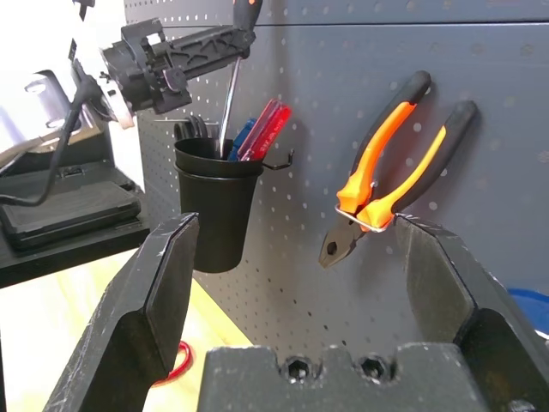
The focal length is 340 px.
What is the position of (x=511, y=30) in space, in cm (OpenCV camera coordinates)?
(12.9, -9.3, 18.1)

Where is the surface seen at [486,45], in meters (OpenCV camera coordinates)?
(0.122, -0.090, 0.191)

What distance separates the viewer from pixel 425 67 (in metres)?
0.221

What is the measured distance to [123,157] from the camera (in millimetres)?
1426

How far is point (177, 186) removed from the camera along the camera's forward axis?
60.3 cm

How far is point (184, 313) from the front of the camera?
0.107m

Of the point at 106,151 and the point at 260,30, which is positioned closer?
the point at 260,30

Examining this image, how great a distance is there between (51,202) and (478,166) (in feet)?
3.688

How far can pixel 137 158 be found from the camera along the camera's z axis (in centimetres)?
127.3

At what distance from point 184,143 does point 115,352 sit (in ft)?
0.910

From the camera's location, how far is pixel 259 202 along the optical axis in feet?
1.335

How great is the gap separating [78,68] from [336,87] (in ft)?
0.644

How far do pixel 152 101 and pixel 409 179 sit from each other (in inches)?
7.96

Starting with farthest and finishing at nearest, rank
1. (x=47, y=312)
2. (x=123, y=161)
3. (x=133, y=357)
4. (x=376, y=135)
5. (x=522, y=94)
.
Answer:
1. (x=123, y=161)
2. (x=47, y=312)
3. (x=376, y=135)
4. (x=522, y=94)
5. (x=133, y=357)

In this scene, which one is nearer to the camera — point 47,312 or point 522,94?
point 522,94

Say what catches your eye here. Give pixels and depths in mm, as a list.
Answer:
- black cup (214, 201): 302 mm

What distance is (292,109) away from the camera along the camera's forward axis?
1.075ft

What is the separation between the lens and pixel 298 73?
0.310 m
